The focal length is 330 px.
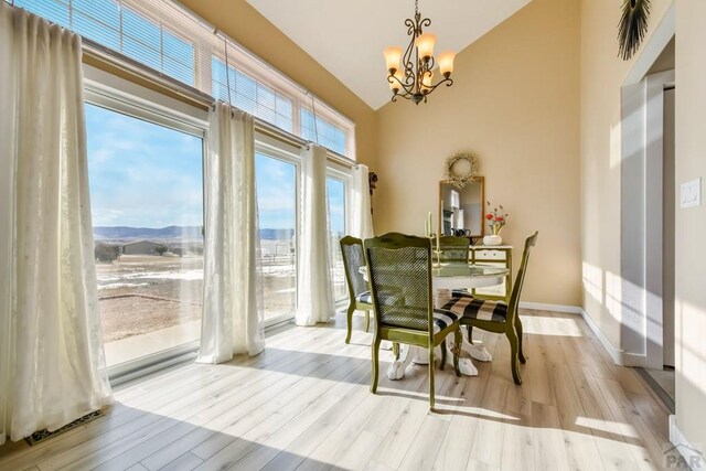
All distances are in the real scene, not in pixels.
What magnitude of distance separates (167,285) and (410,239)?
6.42 feet

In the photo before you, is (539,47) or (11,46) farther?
(539,47)

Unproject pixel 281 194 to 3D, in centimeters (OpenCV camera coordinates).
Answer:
(-80, -46, 372)

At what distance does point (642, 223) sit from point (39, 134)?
381 cm

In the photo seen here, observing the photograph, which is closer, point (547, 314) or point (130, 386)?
point (130, 386)

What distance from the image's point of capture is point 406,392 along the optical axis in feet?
6.93

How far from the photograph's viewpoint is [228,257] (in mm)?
2656

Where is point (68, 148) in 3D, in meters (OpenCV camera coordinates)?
(-1.54, -0.47, 1.79)

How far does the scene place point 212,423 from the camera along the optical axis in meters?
1.78

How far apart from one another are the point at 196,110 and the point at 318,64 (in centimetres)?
202

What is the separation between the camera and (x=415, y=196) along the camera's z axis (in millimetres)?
5211

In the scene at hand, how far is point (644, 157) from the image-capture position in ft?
7.85

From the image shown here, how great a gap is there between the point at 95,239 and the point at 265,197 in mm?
1598

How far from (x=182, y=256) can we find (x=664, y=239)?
11.9ft

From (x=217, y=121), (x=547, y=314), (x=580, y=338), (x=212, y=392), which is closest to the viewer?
(x=212, y=392)

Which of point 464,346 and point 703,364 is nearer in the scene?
point 703,364

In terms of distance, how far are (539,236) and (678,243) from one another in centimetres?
311

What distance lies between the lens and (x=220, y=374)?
2391 millimetres

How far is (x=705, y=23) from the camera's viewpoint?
1.31m

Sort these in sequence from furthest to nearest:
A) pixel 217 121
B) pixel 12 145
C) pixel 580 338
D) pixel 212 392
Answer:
pixel 580 338, pixel 217 121, pixel 212 392, pixel 12 145

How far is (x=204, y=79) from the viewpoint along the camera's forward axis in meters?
2.69

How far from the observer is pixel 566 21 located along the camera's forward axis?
4285mm

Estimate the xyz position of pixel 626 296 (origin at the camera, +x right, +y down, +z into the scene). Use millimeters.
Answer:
(2078, 462, 2504)
